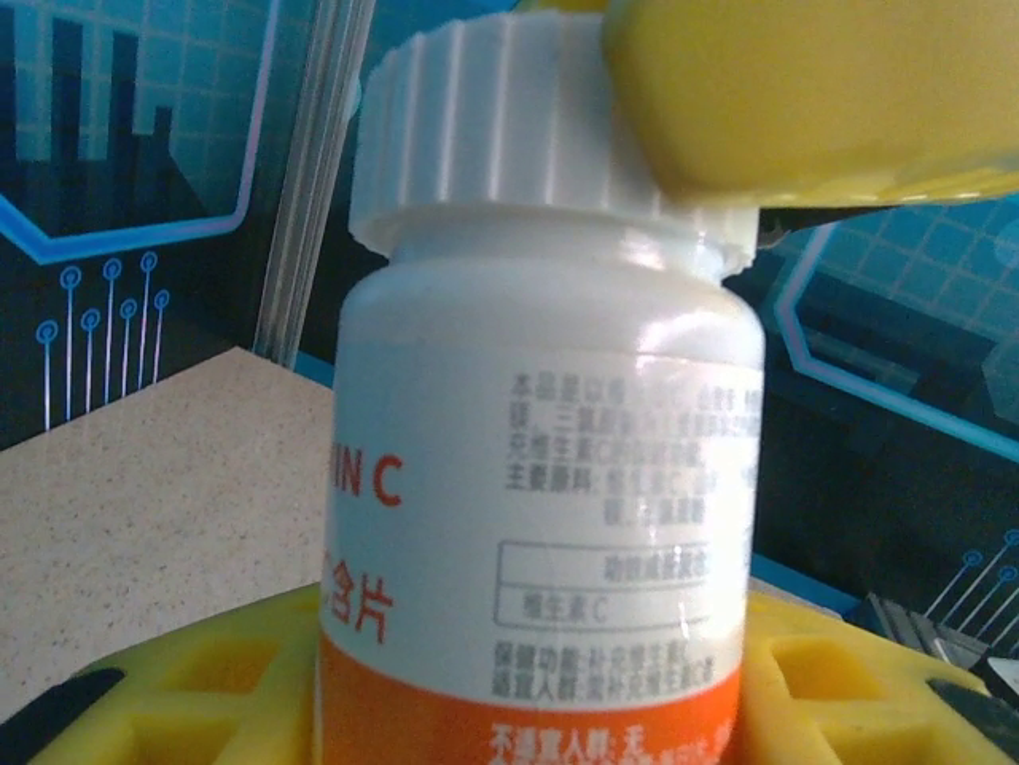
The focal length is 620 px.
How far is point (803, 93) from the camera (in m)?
0.041
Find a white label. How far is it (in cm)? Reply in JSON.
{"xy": [538, 526], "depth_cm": 5.1}
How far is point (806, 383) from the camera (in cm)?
61.1
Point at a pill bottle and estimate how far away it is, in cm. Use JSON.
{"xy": [543, 466], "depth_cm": 5.1}
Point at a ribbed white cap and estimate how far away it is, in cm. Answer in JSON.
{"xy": [489, 110], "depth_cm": 5.2}
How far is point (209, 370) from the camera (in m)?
0.632
